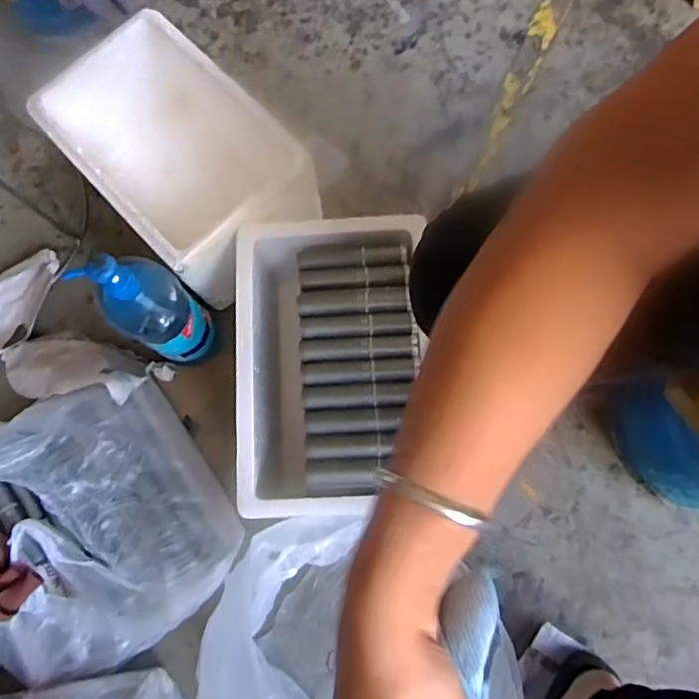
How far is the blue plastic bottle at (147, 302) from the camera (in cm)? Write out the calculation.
Opposite edges: (96, 254), (205, 359)
Physical span ≈ 18.5 cm
Span in the image = √((205 - 96)² + (359 - 254)²) = 151 px
Focal length ≈ 580 px
Depth = focal length × physical span / span in the image = 580 × 18.5 / 151 = 71.1 cm
